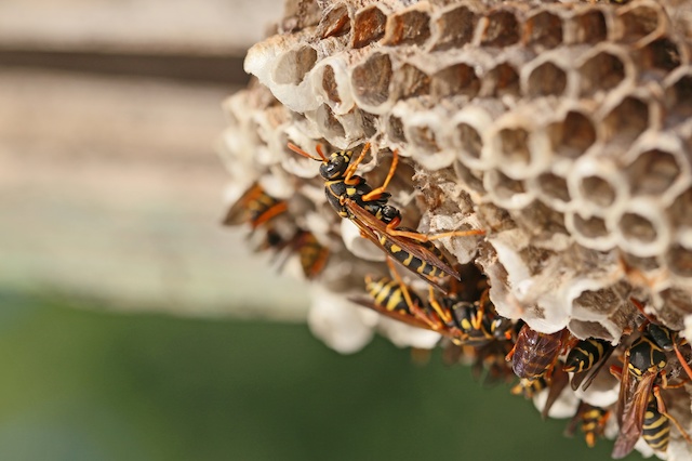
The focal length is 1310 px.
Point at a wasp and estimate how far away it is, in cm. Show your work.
Position in the image: (382, 214)
Edges: (289, 143), (457, 279)
Apparent size = √((457 − 289)² + (279 − 143)²) = 216 px
Physical size ≈ 2.0 cm
Distance from the camera = focal length × physical size / apparent size = 1310 × 2.0 / 216 = 12.1 cm
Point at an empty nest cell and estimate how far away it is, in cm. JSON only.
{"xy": [372, 79], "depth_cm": 11.5}
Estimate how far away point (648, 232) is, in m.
0.104
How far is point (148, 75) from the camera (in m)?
0.177
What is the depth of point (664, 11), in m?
0.103
